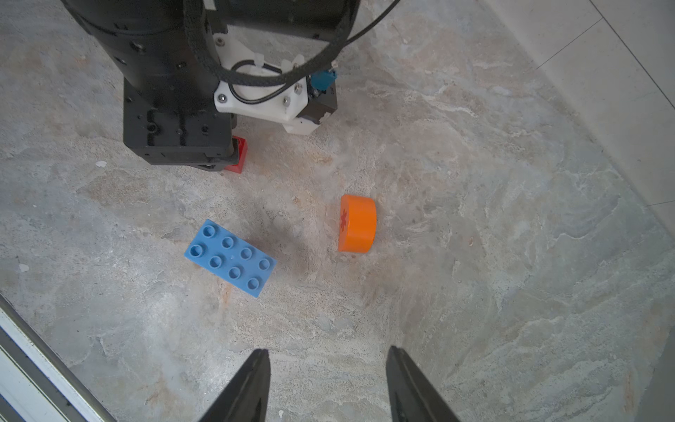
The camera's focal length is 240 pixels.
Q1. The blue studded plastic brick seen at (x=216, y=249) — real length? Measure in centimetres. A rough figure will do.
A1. About 6 cm

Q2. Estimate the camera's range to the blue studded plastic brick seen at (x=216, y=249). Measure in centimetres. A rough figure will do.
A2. About 19 cm

